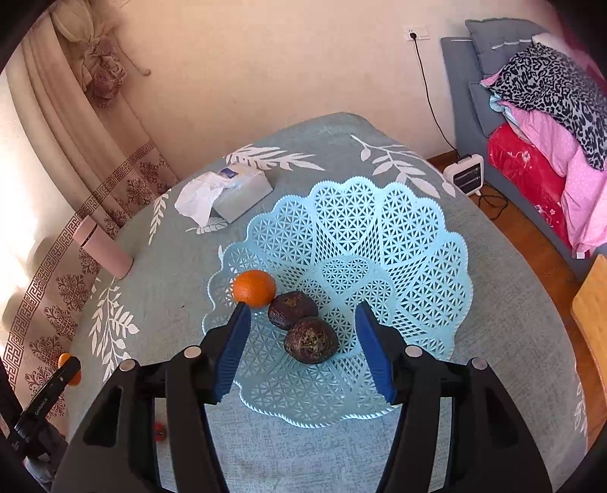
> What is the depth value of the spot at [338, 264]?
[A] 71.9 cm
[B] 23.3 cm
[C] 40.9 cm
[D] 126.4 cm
[B] 23.3 cm
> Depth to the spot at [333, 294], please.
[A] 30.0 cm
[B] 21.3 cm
[B] 21.3 cm
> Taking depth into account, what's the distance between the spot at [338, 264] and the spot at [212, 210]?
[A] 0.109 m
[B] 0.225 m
[B] 0.225 m
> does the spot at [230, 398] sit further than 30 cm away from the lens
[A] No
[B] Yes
[A] No
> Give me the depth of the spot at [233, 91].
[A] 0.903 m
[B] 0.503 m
[A] 0.903 m
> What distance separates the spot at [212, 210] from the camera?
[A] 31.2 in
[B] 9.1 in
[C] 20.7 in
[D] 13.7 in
[D] 13.7 in
